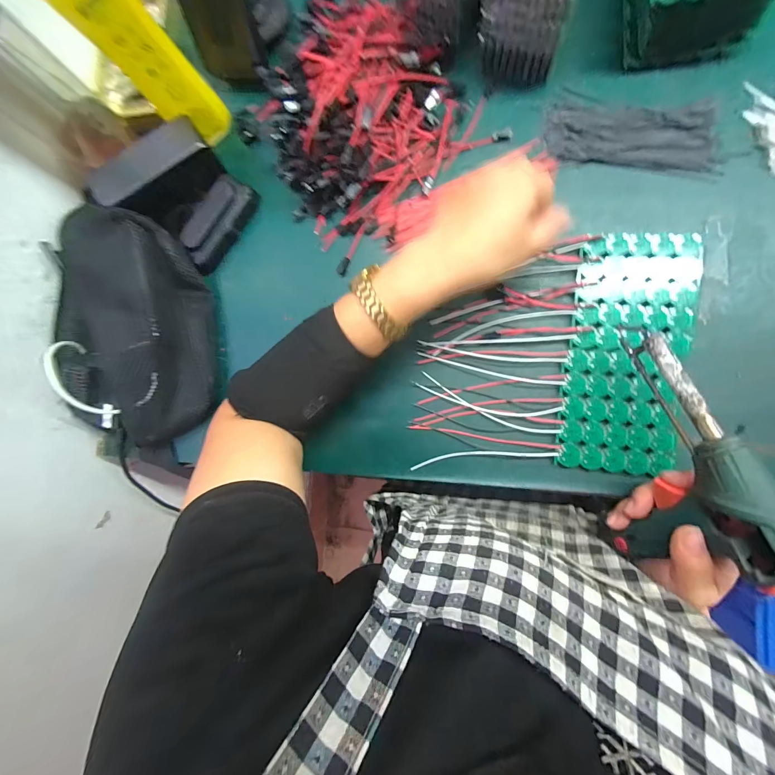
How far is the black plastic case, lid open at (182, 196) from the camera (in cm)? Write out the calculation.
Endpoints: (111, 158), (237, 240)
True size ≈ 16.3 cm
Size in pixels = √((237 − 111)² + (240 − 158)²) = 150 px
Focal length ≈ 340 px
Depth = focal length × true size ÷ size in pixels = 340 × 16.3 ÷ 150 = 36.9 cm
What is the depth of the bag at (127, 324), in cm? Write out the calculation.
Endpoints: (138, 213), (138, 446)
True size ≈ 24.9 cm
Size in pixels = 446 − 213 = 233 px
Depth = focal length × true size ÷ size in pixels = 340 × 24.9 ÷ 233 = 36.3 cm
